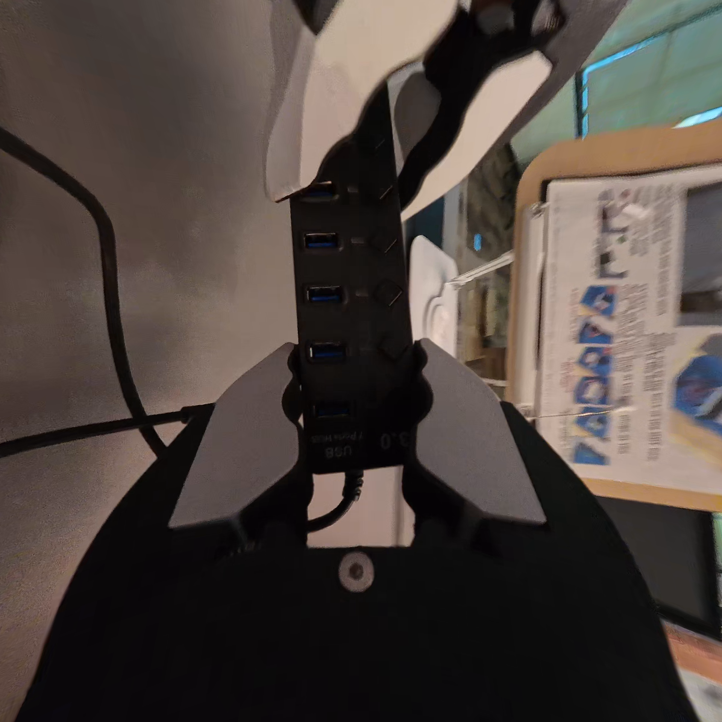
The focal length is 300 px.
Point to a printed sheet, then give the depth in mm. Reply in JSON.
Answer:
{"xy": [609, 312], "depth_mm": 285}

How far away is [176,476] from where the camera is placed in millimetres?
70

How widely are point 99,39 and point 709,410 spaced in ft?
1.583

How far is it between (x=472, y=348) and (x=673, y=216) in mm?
2847

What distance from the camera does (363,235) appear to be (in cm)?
12.3

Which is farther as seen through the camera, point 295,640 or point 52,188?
point 52,188

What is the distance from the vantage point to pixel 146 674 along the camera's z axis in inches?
1.57

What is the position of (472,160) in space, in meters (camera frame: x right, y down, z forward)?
(0.050, -0.090, 0.135)

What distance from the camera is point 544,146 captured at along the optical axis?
3.955 meters

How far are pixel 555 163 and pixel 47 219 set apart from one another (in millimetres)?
388

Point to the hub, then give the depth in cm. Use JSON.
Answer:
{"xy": [348, 297], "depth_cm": 11.9}

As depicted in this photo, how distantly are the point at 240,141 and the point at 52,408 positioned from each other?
7.20 inches

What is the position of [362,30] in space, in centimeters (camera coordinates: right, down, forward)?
(0.0, -8.7, 8.0)

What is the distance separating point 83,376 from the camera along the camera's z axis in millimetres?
138

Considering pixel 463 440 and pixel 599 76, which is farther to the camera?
pixel 599 76

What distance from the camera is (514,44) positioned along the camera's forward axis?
4.09 inches

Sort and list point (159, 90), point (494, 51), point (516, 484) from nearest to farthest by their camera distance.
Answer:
point (516, 484), point (494, 51), point (159, 90)

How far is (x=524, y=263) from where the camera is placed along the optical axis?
11.44 inches

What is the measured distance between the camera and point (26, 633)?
0.126m
